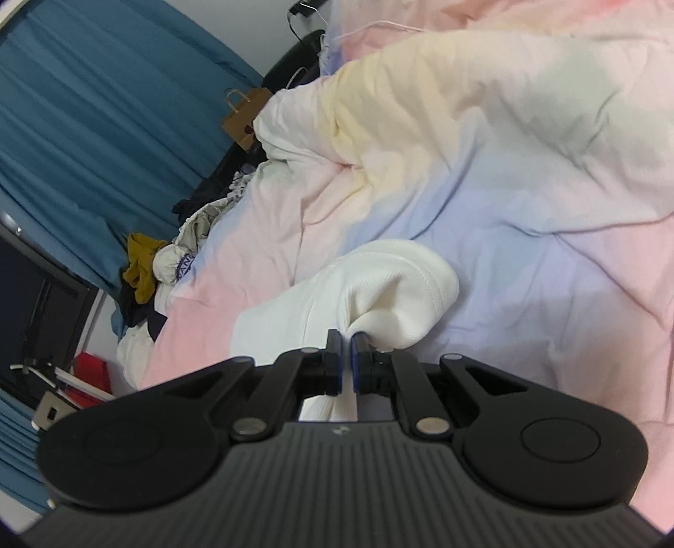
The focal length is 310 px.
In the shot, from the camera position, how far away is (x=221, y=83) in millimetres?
1559

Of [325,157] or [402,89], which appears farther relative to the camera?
[325,157]

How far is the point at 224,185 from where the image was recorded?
4.753ft

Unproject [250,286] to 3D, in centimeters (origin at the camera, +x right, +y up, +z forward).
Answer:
(-11.7, -3.0, 38.4)

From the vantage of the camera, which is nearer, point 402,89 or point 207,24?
point 402,89

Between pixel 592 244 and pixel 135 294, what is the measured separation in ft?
4.330

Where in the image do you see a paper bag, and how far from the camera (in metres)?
(244,118), 1.363 metres

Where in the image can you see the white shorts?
(379, 295)

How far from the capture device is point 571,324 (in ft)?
0.429

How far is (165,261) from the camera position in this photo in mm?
964

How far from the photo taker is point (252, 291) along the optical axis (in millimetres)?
377

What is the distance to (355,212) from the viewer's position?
33.2cm

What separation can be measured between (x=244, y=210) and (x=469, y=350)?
1.371 ft

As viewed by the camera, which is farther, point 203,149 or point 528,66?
point 203,149

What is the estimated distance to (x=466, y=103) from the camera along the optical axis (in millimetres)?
213

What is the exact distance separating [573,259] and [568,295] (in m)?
0.024

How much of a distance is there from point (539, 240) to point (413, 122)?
0.165 meters

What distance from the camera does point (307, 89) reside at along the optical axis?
1.413 feet

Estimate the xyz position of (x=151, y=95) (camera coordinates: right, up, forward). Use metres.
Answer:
(-1.043, 0.906, 1.289)

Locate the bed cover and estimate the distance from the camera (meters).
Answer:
(527,190), 0.189 meters
